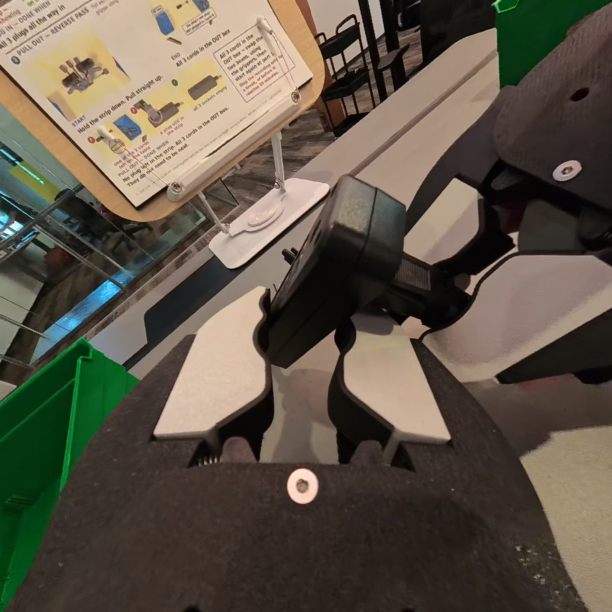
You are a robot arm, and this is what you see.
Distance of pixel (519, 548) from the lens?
approximately 4.5 centimeters

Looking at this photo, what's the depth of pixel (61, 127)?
approximately 27.3 centimeters

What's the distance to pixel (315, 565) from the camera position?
approximately 4.0 centimeters

